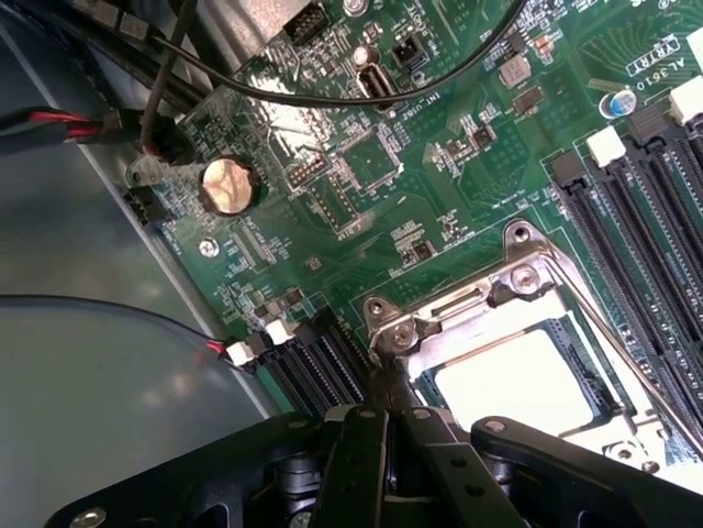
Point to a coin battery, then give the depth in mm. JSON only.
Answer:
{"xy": [229, 185], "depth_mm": 157}

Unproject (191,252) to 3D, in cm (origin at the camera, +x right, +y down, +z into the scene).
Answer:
(-6.5, -0.7, 17.6)

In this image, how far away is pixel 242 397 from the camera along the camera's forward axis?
0.581 feet

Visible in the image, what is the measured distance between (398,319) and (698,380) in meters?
0.097

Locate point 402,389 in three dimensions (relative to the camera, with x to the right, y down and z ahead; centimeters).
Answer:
(1.7, 3.9, 13.9)

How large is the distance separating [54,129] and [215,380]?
0.101 meters

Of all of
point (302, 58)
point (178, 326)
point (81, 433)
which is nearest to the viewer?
point (81, 433)

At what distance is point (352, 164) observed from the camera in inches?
5.84

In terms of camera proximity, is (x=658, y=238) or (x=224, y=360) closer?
(x=658, y=238)

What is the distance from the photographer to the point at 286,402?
184 mm

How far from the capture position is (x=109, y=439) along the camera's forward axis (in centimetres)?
12.5

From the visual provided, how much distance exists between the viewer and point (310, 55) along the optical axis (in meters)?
0.141

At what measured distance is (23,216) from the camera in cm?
13.3

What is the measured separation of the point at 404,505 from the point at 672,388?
11.1cm

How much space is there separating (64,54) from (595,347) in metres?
0.229

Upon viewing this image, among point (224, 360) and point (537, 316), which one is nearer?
point (537, 316)

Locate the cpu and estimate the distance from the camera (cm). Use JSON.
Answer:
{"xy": [515, 380], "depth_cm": 14.7}

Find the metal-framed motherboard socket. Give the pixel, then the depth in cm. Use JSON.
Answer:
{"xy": [516, 288], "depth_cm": 13.9}

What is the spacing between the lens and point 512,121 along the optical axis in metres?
0.131

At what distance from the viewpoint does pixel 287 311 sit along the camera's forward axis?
6.79 inches
